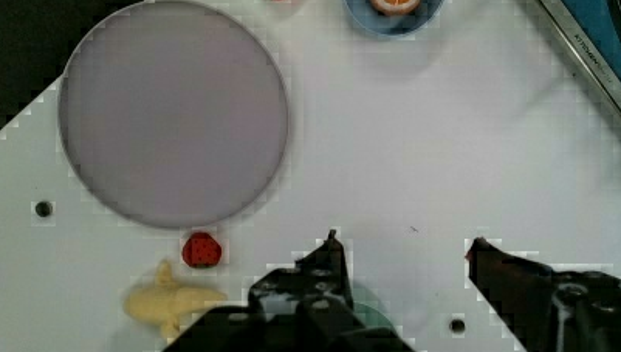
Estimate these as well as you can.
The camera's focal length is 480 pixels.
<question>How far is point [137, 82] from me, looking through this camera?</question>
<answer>52.5 cm</answer>
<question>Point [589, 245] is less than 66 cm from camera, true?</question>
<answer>yep</answer>
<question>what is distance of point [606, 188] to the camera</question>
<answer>52.7 cm</answer>
